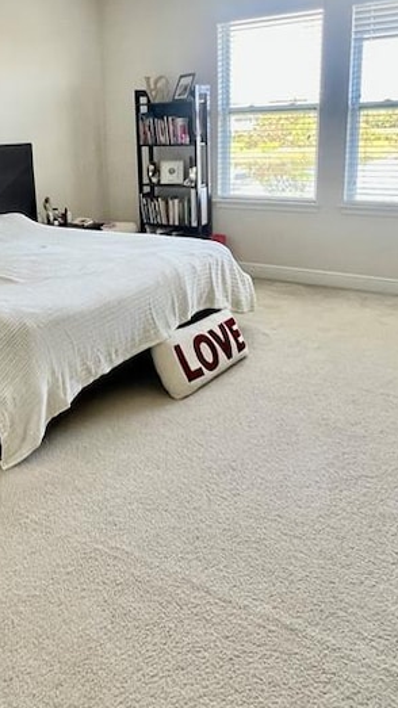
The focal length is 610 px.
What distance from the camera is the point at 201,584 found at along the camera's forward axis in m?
1.79

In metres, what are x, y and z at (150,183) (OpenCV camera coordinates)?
(-0.40, -1.42, 4.84)

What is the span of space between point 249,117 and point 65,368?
3095 millimetres

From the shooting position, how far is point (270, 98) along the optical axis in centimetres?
450

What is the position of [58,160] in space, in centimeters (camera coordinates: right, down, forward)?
(-117, -163, 483)

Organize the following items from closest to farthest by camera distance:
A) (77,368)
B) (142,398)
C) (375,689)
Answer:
1. (375,689)
2. (77,368)
3. (142,398)

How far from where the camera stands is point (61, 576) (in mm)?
1789

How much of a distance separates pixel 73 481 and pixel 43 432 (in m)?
0.24

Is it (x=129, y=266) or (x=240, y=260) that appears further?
(x=240, y=260)

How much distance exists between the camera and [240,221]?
16.1 feet

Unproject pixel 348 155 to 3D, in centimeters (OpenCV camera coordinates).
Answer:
(104, -143, 432)

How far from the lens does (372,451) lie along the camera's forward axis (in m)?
2.47

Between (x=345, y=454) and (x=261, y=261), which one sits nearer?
(x=345, y=454)

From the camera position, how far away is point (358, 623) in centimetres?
169

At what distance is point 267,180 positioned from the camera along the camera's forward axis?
4.72m

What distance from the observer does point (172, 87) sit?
4.80m

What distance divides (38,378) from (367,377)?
65.2 inches

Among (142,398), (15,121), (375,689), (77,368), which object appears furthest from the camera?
(15,121)

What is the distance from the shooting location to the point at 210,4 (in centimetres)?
445

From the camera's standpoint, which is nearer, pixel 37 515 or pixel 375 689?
pixel 375 689

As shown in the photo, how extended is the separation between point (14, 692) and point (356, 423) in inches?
66.8

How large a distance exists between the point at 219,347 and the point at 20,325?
3.93 feet

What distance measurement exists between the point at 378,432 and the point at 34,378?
1.38m
